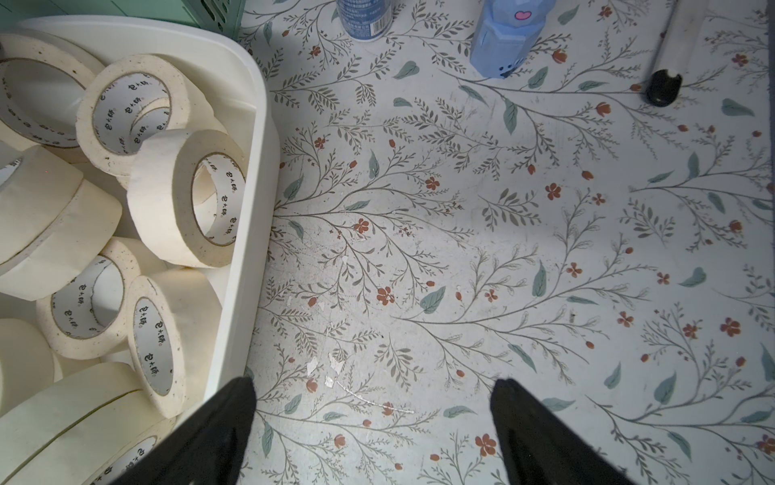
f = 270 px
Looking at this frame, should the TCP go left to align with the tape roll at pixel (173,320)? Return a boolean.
true

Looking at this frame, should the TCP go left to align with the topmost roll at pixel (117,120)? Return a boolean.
true

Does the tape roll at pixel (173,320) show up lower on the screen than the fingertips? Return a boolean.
False.

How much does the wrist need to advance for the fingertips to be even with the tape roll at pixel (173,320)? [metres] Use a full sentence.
The approach depth from the fingertips to the tape roll at pixel (173,320) is about 0.09 m.

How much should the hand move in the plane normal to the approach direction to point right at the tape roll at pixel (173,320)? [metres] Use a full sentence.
Aligning the claw with the tape roll at pixel (173,320) in gripper coordinates takes 0.15 m left and 0.06 m down.

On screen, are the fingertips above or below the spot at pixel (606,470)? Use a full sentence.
In the picture, the fingertips are above the spot at pixel (606,470).

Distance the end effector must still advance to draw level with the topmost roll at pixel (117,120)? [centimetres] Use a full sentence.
Projected onto the approach axis, the distance from the fingertips to the topmost roll at pixel (117,120) comes to 23 cm.

